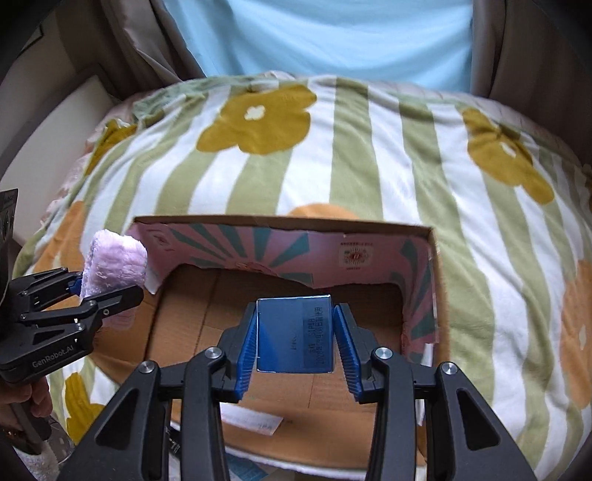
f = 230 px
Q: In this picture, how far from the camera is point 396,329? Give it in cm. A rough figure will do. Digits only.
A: 21
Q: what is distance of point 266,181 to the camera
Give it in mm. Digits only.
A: 314
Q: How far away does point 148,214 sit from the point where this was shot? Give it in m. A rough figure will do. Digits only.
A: 0.32
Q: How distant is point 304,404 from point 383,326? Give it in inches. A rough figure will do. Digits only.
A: 4
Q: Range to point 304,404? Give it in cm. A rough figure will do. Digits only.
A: 19
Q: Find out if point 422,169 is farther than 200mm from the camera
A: Yes
